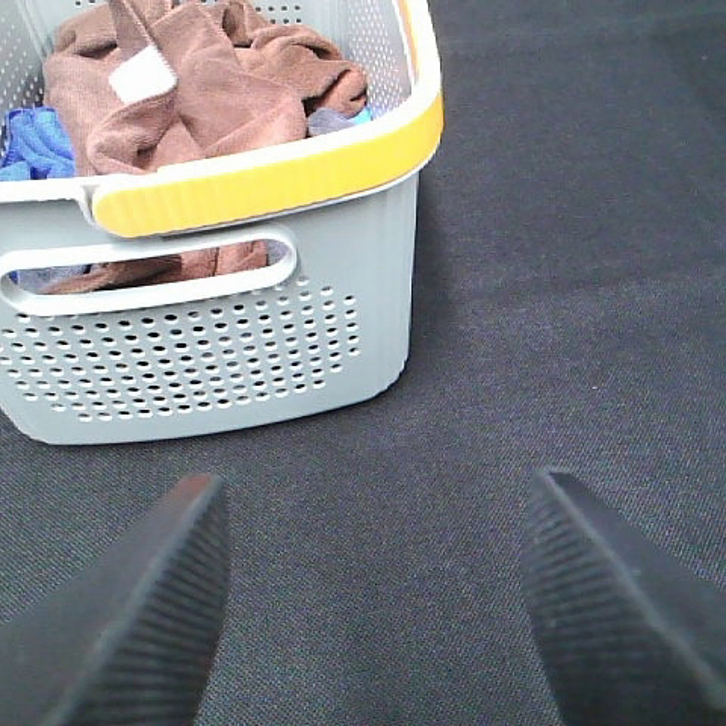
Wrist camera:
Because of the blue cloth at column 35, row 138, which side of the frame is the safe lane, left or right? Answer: Right.
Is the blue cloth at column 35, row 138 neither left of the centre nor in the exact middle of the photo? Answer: No.
